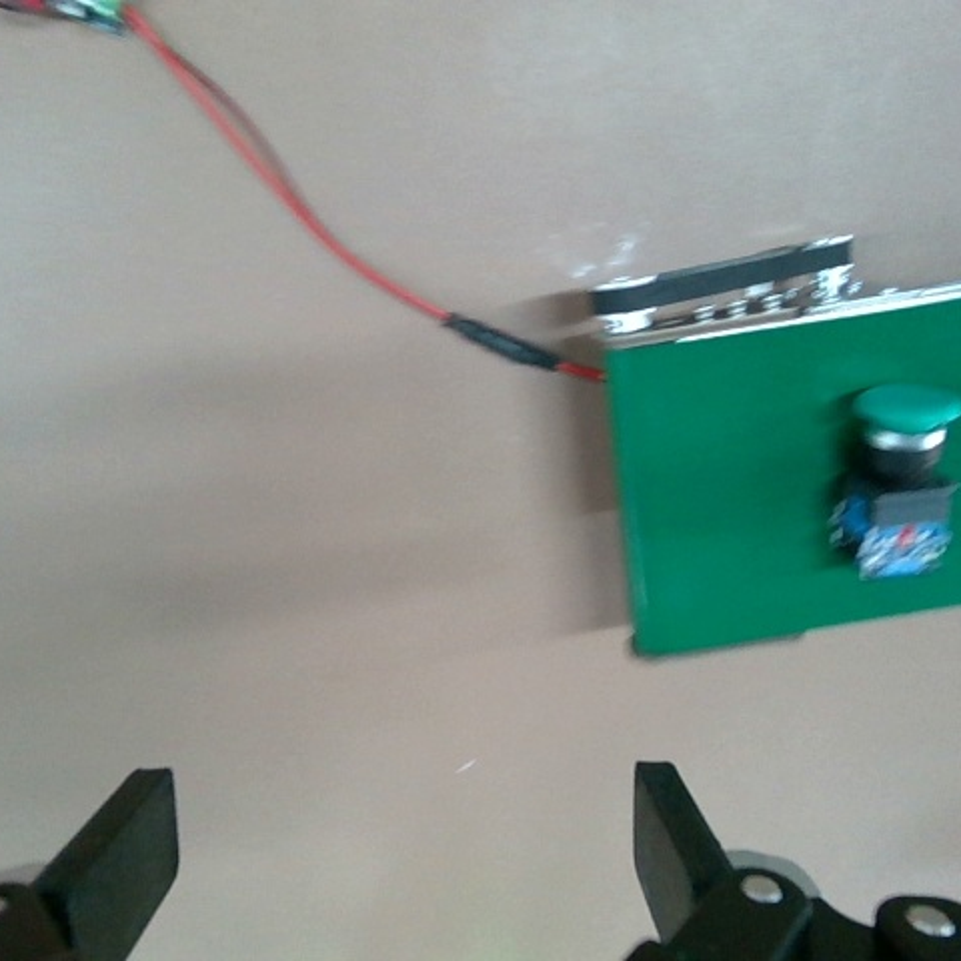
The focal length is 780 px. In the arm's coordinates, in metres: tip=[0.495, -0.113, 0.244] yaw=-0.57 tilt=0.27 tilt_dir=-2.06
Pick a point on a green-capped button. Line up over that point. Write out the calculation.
Green-capped button: pixel (903, 409)
Going straight down, the gripper lands at: (426, 439)
Error right in the picture ≈ 0.201 m
Error up in the picture ≈ 0.030 m
Picture right, in the arm's axes = (cos(yaw), sin(yaw)) = (cos(-0.57), sin(-0.57)) = (0.842, -0.540)
Picture up, in the arm's axes = (-sin(yaw), cos(yaw)) = (0.540, 0.842)
Move = error right × picture right + error up × picture up = 0.201 × (0.842, -0.540) + 0.030 × (0.540, 0.842) = (0.185, -0.083) m
Goal = tip + move = (0.495, -0.113) + (0.185, -0.083) = (0.680, -0.196) m
Length of the move = √(0.185² + (-0.083)²) = 0.203 m
Lined up before the move (within 0.02 m)? 0.203 ≥ 0.02, so no
